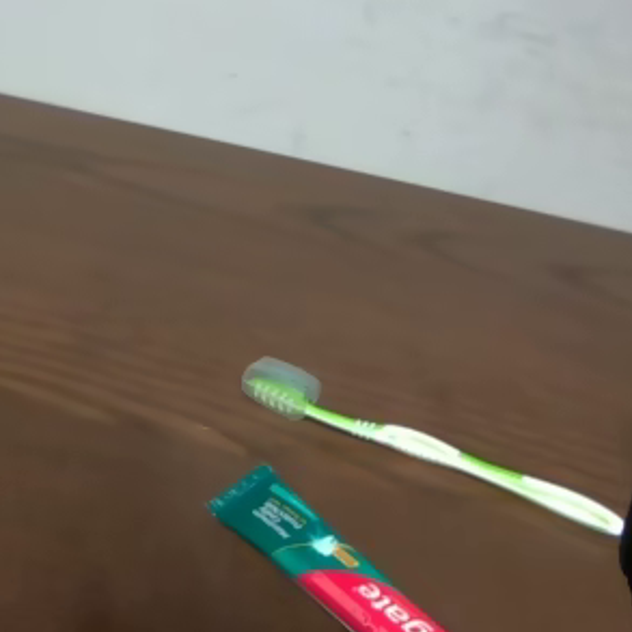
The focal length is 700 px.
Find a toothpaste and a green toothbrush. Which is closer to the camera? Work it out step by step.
Toothpaste: pixel (259, 507), depth: about 29.1 cm
Green toothbrush: pixel (279, 385), depth: about 35.5 cm
Compare the depths: 29.1 < 35.5
Answer: toothpaste
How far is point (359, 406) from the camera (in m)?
0.37
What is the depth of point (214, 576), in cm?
27.0
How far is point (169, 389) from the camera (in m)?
0.35
